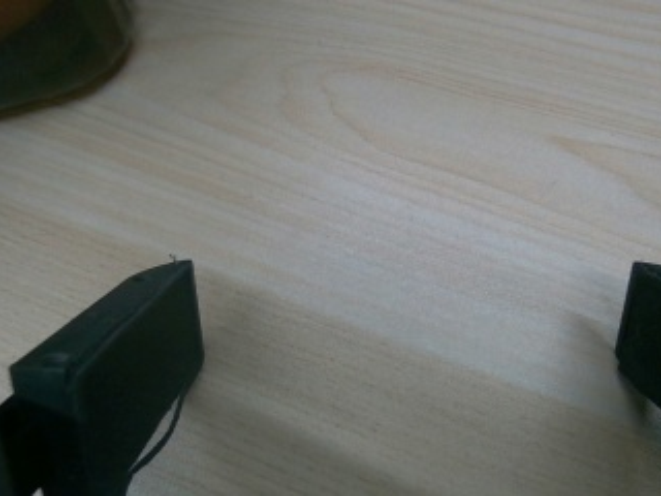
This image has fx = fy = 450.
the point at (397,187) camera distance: 11.8 cm.
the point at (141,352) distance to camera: 6.8 cm.
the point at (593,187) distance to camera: 11.3 cm.
